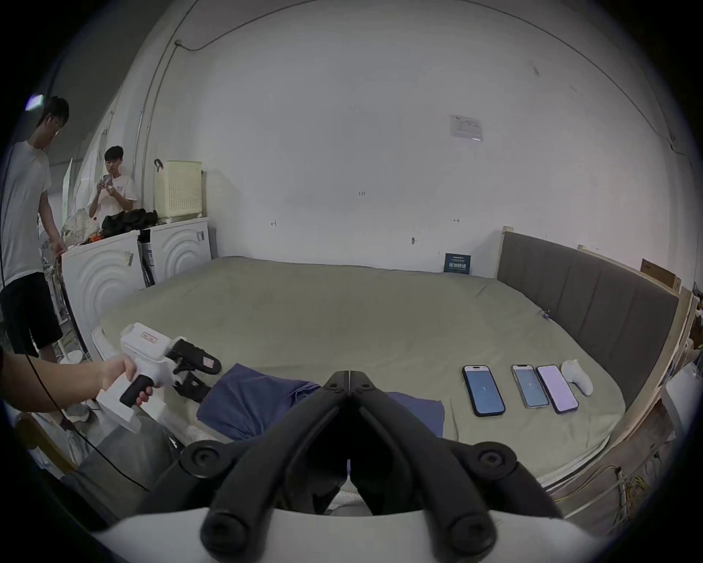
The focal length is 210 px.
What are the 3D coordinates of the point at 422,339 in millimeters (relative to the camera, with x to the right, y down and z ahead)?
(201, 162, 554)

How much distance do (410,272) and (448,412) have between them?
94.7cm

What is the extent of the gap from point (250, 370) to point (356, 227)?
108.1 cm

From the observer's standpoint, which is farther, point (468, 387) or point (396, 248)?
point (396, 248)

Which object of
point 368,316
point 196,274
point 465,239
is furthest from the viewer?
point 465,239

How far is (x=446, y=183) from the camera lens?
1110mm

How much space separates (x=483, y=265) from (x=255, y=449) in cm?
147.7

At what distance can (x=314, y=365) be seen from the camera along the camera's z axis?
45.4 centimetres

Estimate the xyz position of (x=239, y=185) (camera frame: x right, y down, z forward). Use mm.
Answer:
(-870, -749, 1357)

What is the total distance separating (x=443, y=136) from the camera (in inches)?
39.86

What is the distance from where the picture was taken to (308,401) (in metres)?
0.078

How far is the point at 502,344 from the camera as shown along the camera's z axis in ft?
1.612

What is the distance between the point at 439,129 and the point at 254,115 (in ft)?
4.405

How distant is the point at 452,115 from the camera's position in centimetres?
94.5

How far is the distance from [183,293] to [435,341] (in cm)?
107.8

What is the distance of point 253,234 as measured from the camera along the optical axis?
145.7 cm

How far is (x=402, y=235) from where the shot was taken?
4.141 feet

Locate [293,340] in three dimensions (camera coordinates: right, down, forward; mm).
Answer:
(-159, 160, 540)

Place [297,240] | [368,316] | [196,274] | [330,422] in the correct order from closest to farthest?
[330,422] < [368,316] < [196,274] < [297,240]

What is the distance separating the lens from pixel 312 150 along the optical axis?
1189mm

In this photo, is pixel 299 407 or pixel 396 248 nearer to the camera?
pixel 299 407

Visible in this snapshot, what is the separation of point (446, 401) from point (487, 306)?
52.8cm
